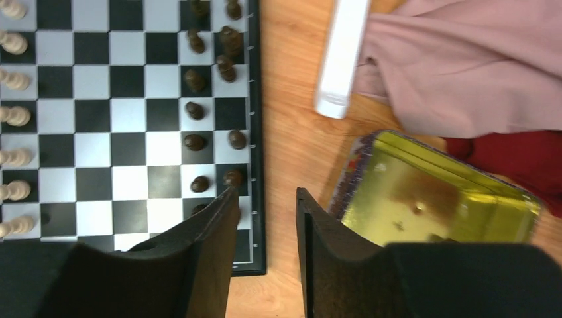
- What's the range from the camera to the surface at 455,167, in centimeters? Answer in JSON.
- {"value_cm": 27.0}
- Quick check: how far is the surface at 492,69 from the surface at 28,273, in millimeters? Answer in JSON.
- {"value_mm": 320}
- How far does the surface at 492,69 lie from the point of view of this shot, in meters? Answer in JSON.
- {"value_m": 0.249}
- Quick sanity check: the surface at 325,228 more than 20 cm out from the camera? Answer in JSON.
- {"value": false}
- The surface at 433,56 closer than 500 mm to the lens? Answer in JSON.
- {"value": true}
